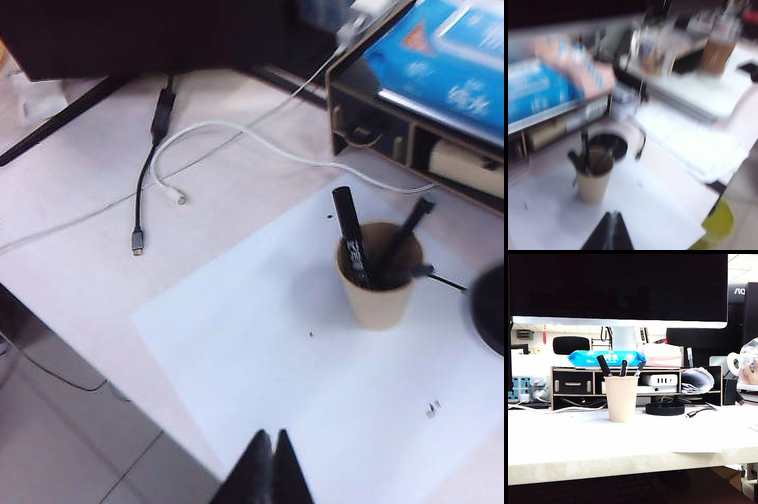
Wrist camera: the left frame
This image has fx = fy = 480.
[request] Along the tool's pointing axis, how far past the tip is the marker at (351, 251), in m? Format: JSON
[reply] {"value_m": 0.286}
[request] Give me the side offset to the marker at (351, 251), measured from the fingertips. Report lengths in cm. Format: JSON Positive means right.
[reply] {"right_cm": 3.0}
